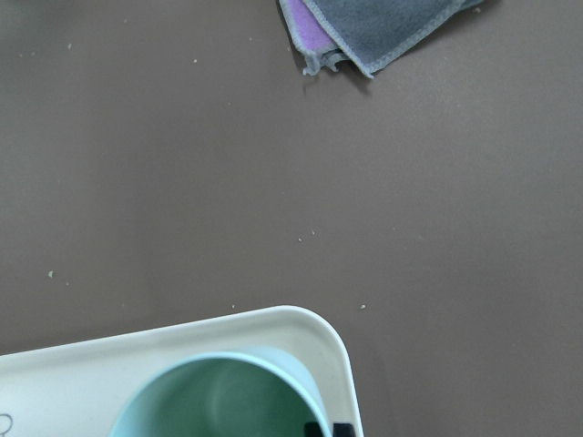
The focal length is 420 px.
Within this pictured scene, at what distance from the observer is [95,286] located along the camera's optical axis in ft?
0.90

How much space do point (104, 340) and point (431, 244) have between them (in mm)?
205

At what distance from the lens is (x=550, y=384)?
208 millimetres

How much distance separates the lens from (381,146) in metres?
0.25

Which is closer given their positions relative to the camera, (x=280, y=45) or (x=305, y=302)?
(x=305, y=302)

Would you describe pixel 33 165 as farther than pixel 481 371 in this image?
Yes

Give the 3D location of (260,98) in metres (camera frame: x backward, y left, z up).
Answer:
(-0.277, 0.021, 0.078)

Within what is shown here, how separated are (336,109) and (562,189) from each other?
0.13 m

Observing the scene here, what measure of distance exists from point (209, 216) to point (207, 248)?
2.0 cm

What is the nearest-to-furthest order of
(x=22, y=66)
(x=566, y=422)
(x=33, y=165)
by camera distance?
(x=566, y=422) → (x=33, y=165) → (x=22, y=66)

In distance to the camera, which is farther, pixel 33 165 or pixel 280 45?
pixel 33 165

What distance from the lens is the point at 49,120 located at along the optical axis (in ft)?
1.02

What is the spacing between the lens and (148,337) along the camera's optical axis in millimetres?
256

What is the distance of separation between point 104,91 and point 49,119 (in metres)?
0.05

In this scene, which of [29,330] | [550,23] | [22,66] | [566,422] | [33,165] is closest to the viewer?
[566,422]

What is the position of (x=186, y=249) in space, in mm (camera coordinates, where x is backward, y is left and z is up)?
(-265, 67, -21)

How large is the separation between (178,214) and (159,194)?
0.02 m

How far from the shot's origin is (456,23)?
0.26 meters

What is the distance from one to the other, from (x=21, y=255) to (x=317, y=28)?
0.828 ft

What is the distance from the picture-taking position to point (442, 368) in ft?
0.72

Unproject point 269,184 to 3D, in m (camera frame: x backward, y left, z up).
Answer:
(-0.263, 0.015, 0.020)

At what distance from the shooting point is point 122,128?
0.971 ft

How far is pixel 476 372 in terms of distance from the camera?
0.22 meters
